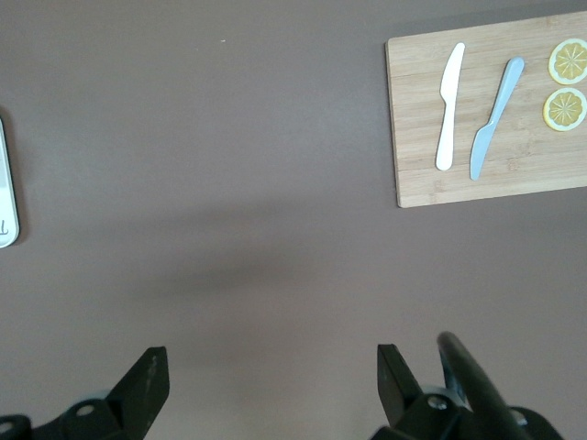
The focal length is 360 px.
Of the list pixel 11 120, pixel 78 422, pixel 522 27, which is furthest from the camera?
pixel 11 120

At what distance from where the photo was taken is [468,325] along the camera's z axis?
0.568 metres

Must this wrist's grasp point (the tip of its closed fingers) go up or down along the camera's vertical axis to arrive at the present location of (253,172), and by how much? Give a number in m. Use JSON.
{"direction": "up", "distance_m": 0.133}

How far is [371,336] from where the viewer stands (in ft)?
1.884

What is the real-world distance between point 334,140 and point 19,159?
480 millimetres

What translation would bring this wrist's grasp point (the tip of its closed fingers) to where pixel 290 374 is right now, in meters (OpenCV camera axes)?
(0.002, 0.195, 0.425)

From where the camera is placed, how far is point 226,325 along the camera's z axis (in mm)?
576

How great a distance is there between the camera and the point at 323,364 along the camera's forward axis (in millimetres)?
584

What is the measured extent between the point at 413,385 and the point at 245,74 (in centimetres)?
48.9

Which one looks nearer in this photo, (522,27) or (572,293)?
(522,27)

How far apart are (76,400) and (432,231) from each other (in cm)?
65.9

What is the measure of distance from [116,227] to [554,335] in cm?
71.9

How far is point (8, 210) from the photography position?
1.794 feet

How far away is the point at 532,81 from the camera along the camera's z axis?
1.612 ft

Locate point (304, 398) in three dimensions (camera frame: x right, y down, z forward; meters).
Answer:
(0.014, 0.299, 0.596)

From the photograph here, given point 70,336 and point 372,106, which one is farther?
point 70,336

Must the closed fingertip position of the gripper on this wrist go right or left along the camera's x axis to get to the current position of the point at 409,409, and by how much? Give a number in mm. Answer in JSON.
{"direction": "right", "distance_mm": 46}

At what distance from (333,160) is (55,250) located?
1.512ft

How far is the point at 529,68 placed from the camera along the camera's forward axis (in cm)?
48.8

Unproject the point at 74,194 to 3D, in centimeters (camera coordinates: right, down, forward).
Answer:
(-34.2, -4.1, 54.5)

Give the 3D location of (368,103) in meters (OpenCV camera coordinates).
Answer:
(0.105, -0.172, 0.513)

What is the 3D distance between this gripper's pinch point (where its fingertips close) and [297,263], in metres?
0.392

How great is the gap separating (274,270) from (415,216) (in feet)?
0.764

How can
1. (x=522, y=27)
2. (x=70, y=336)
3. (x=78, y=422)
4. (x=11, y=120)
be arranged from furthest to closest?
(x=70, y=336)
(x=11, y=120)
(x=522, y=27)
(x=78, y=422)

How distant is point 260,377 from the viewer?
1.936 ft

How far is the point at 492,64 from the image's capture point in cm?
48.8

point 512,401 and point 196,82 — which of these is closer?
point 196,82
